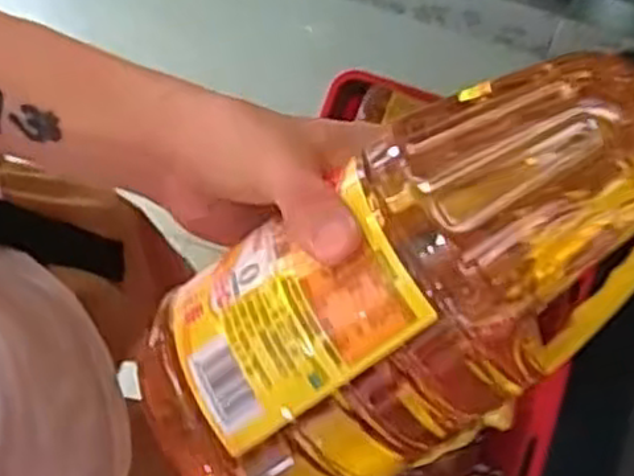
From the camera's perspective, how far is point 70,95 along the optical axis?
391 mm

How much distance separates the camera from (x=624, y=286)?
34.6 centimetres

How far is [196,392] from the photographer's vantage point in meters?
0.34

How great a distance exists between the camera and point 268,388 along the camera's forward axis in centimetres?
32.7

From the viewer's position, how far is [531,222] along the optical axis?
1.087 feet

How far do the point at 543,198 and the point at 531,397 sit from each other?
0.64 m

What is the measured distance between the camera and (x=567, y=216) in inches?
12.94

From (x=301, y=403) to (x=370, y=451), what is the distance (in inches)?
1.79

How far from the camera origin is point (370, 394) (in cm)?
34.0

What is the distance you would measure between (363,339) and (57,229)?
0.39 metres

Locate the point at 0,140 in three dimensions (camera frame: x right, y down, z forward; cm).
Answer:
(-14.0, -4.4, 40.2)

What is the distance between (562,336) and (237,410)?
136 millimetres

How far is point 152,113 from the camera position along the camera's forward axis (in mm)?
389

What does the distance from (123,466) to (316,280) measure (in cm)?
31.3

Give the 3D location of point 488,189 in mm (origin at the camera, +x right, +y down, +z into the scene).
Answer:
(67, -19, 339)

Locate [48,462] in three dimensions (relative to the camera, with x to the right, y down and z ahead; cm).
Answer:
(-14.3, 11.9, 49.4)

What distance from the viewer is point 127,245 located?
74.2 cm
